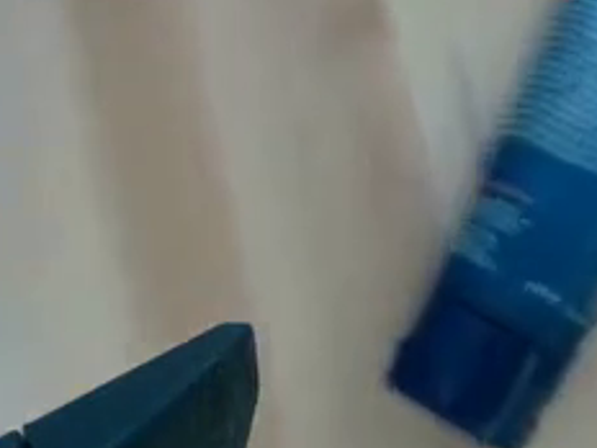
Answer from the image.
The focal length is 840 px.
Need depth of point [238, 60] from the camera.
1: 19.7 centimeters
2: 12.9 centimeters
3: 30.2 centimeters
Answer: 1
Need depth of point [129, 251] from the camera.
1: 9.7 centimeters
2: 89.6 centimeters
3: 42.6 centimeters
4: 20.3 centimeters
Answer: 4
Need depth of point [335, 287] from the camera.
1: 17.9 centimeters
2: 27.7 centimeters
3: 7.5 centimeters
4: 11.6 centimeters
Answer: 1
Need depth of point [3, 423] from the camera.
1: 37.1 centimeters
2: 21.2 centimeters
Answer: 2
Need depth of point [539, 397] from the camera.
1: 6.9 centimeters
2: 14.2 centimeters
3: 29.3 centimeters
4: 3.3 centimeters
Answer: 2
